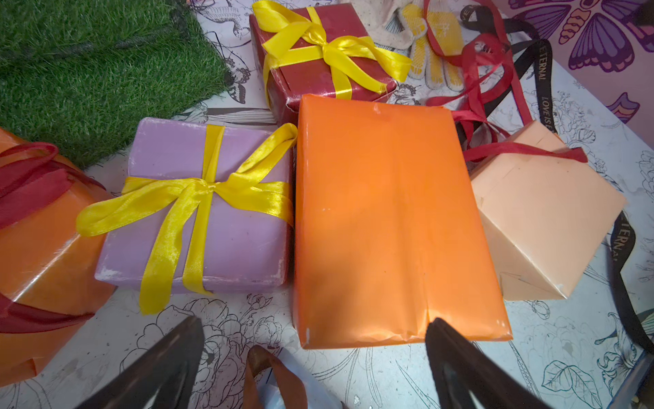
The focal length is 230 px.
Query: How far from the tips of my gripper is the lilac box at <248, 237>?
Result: Roughly 10.0cm.
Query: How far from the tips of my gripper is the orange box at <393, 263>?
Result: Roughly 7.8cm.
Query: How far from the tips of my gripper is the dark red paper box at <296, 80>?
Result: Roughly 22.4cm.
